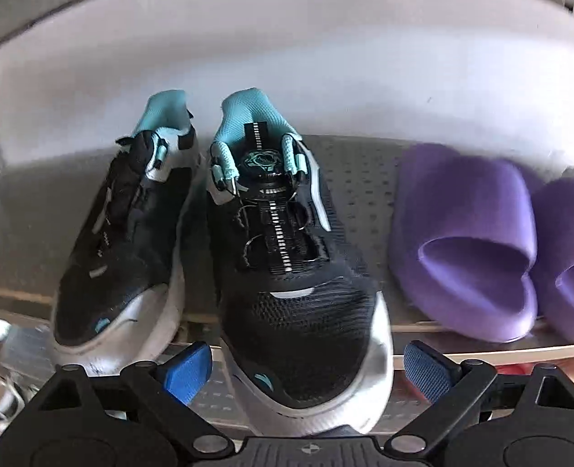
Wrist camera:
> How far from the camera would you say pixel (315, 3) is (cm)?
Around 32.1 cm.
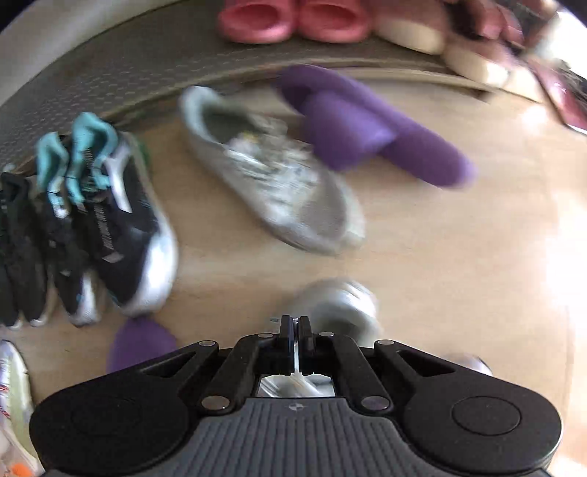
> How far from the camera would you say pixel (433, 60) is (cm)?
Around 28.5 cm.
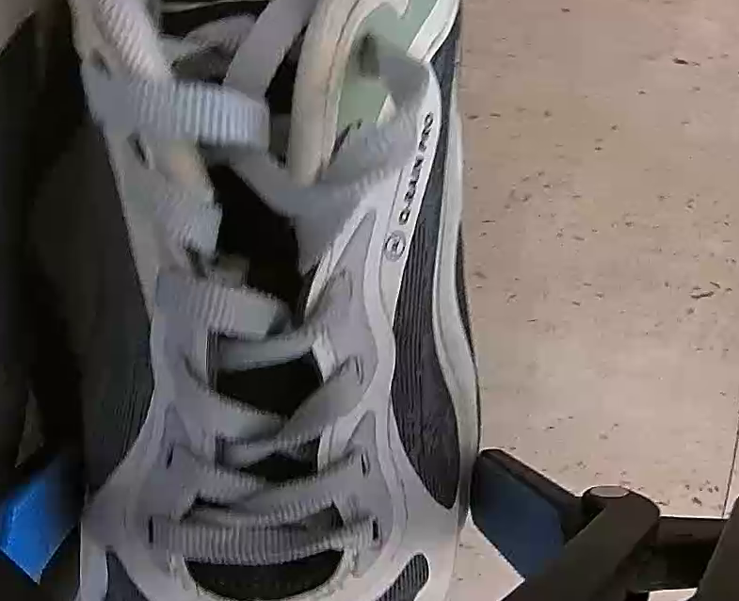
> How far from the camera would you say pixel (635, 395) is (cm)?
Around 16.6 cm.
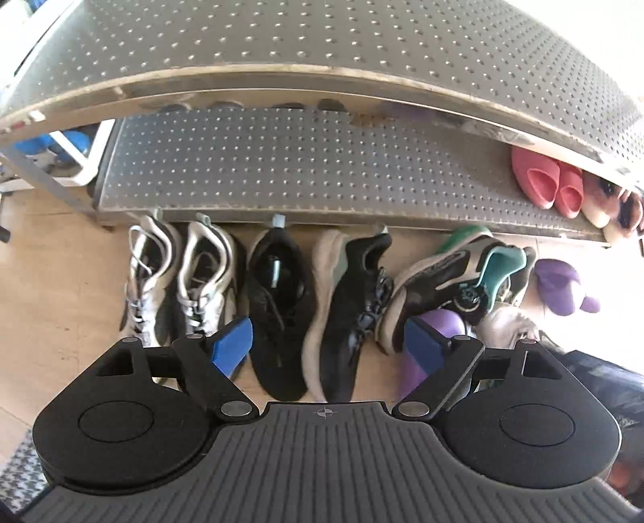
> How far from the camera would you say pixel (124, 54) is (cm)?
Around 16.0 cm.
